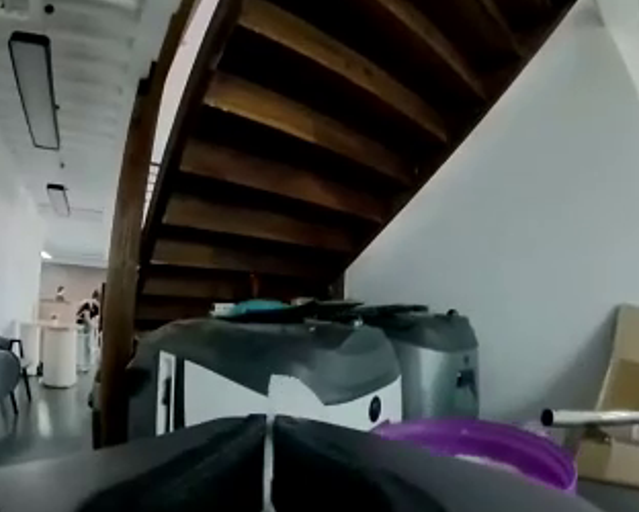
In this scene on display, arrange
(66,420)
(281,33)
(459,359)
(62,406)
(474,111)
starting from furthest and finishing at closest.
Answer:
(62,406), (66,420), (474,111), (459,359), (281,33)

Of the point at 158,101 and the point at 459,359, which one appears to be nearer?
the point at 459,359

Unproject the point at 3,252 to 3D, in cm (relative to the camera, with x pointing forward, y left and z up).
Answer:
(230.7, 336.3, 6.5)

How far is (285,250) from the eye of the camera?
71.46 inches

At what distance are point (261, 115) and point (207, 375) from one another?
890 mm

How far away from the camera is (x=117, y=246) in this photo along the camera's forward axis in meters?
1.27

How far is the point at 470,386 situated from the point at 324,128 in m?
1.16

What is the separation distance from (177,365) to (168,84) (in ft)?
4.12

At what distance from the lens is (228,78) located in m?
0.95

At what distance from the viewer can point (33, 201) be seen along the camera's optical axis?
3155 millimetres

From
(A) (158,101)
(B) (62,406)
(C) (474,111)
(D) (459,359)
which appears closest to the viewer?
(D) (459,359)

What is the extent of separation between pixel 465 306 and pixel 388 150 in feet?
2.75

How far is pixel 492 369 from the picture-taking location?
1307 millimetres

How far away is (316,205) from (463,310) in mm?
878

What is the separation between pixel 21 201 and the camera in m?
2.76

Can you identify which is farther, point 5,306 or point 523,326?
point 5,306

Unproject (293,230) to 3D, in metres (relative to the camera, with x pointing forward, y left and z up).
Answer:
(1.618, 0.134, 0.135)

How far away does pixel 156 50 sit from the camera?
4.092 feet

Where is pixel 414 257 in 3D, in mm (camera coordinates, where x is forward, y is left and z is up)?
(1657, -514, -5)

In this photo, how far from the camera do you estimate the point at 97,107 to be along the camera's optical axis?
1.85 meters

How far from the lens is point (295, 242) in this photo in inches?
63.91

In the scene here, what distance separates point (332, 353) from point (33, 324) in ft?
13.53

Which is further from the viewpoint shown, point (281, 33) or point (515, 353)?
point (515, 353)
